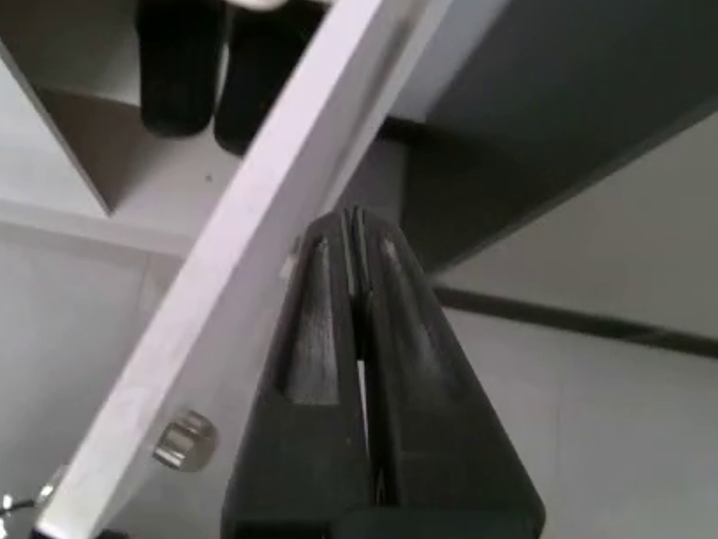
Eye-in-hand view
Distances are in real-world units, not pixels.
The Euclidean distance from point 525,118 to point 21,53 measures 507 millimeters.
Measured point to point, point 520,22 and point 546,483 are 760 millimeters apart.
In camera coordinates, point 21,53 has a depth of 542 millimeters.
